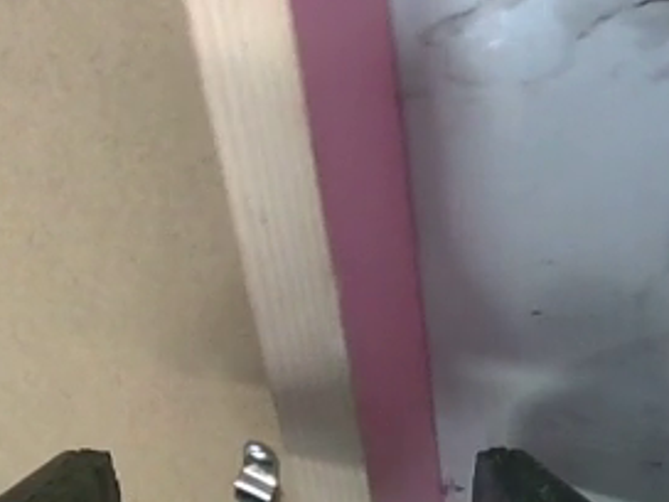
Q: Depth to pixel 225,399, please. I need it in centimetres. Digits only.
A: 17.1
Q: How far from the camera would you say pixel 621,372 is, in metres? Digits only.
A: 0.133
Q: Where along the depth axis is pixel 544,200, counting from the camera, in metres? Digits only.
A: 0.126
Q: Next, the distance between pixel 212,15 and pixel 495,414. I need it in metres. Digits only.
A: 0.075
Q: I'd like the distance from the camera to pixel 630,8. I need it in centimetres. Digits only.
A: 10.8
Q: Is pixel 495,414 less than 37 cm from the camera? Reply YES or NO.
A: YES.
